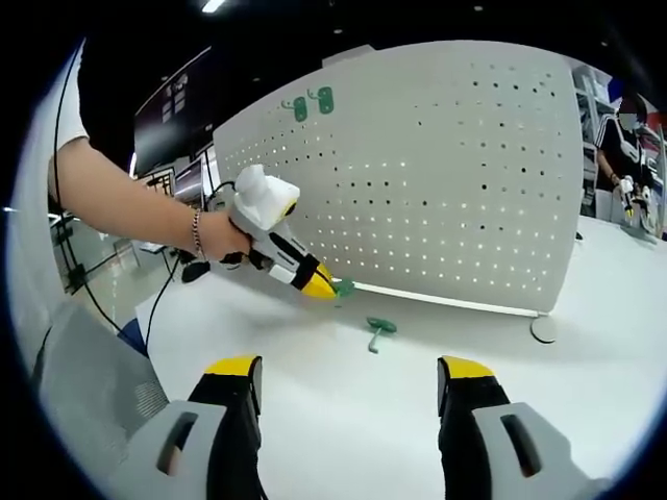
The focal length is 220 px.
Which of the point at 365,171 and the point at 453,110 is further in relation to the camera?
the point at 365,171

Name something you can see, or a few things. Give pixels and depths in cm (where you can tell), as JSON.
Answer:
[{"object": "round foot disc", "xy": [542, 329]}, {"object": "white pegboard", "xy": [438, 177], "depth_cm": 24.4}, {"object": "person", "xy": [628, 146]}]

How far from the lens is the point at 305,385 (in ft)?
0.710

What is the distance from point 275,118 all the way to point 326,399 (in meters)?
0.430

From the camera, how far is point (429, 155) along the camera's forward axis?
0.237 m

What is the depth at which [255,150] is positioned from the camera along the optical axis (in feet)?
1.245

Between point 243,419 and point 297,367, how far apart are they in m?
0.199

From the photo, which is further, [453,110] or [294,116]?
[294,116]

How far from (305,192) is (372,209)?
124mm

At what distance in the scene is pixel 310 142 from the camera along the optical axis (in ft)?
1.028

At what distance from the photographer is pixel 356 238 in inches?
13.70

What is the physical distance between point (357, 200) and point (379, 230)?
55 millimetres

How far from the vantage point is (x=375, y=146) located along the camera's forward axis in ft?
0.875

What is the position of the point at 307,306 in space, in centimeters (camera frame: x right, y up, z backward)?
(-6.4, -8.5, -35.9)

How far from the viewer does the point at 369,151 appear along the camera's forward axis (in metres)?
0.275

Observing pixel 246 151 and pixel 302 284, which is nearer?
pixel 302 284

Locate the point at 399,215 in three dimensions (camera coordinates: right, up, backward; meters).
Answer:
(0.074, 0.056, -0.294)

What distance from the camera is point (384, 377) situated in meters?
0.217
